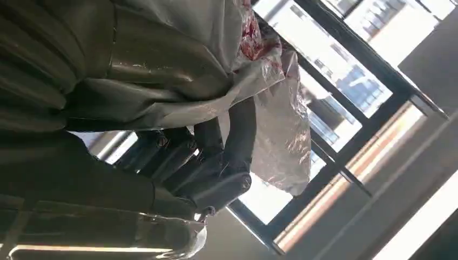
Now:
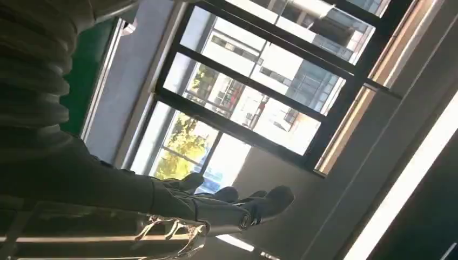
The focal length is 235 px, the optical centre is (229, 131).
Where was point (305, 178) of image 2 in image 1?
[262, 249]
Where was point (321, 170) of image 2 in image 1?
[280, 245]
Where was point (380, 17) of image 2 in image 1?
[368, 115]
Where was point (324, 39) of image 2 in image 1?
[316, 117]
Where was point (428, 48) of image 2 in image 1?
[404, 157]
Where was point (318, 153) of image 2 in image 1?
[284, 224]
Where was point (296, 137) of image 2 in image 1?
[265, 202]
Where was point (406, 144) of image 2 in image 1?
[369, 244]
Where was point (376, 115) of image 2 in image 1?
[346, 205]
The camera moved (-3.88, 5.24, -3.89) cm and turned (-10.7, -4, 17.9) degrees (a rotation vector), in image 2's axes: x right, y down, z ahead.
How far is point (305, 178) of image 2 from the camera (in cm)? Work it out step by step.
Match in image 1: (262, 249)
Lens distortion: small
Corrected for the turn = (262, 249) rotated by (10.7, 4, -17.9) degrees = (302, 183)
Disparity in y = 183 - 178 = 5 px, too small to triangulate
Depth by eye ≈ 258.7 cm
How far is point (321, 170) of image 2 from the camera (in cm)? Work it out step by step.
Match in image 1: (280, 245)
Lens distortion: small
Corrected for the turn = (280, 245) rotated by (10.7, 4, -17.9) degrees = (318, 175)
Disparity in y = 175 - 170 = 5 px, too small to triangulate
Depth by eye ≈ 262.9 cm
